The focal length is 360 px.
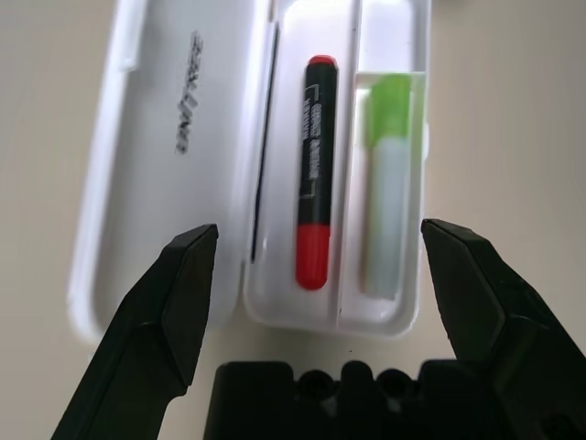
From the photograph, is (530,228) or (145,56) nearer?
(145,56)

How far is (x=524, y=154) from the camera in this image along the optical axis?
188 millimetres

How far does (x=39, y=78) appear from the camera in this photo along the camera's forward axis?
0.730 feet

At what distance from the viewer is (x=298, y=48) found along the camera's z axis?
8.32 inches

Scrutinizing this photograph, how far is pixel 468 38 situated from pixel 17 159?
0.891ft

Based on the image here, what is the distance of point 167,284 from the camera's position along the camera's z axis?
8.8cm

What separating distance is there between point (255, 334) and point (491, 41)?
205 millimetres

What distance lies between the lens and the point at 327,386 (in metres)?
0.064

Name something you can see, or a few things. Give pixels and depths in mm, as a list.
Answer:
- marker (314, 173): 185 mm

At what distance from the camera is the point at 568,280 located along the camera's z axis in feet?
0.572

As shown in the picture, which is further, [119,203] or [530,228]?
[530,228]

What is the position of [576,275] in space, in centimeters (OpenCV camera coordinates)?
(13.9, 2.7, 17.4)

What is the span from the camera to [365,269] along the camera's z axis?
0.607ft

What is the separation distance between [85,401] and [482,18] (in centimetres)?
24.8

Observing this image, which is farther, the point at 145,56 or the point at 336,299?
the point at 336,299

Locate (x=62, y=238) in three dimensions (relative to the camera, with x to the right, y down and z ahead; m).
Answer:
(-0.130, 0.011, 0.205)

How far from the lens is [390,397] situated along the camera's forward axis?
0.061 metres

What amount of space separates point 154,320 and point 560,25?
248 mm
